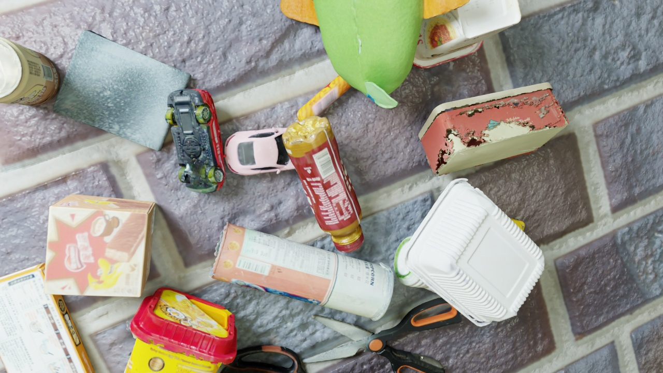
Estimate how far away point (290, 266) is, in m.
0.544
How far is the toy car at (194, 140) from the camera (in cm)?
54.1
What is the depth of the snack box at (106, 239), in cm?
51.9
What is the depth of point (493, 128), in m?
0.568
